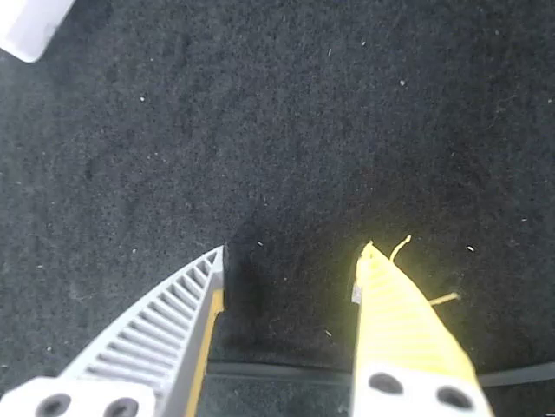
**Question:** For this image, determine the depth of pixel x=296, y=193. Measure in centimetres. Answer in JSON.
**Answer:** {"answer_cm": 12.6}

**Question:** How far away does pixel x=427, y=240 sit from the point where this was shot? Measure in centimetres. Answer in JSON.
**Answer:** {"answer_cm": 12.4}

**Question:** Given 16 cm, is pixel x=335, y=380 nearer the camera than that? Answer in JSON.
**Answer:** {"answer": true}

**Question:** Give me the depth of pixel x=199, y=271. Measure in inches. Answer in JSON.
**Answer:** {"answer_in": 4.2}

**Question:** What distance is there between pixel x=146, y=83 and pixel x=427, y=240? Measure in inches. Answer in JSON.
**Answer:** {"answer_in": 4.0}

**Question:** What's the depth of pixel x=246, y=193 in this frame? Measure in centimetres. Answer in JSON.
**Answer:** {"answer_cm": 12.7}

